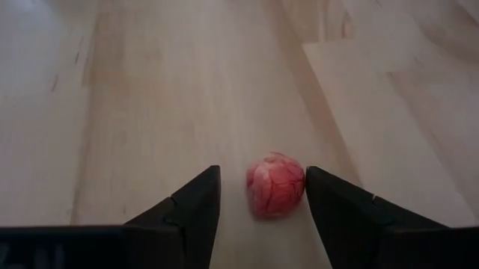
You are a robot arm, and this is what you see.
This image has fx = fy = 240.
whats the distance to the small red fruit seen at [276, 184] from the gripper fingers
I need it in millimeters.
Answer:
The gap is 10 millimeters.
